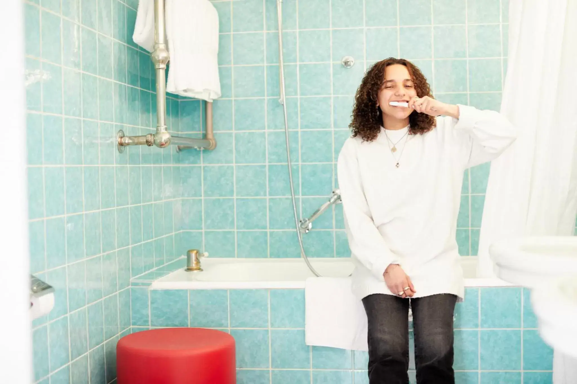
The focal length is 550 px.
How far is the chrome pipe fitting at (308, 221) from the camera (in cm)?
257.0
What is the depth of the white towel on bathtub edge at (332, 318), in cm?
203.5
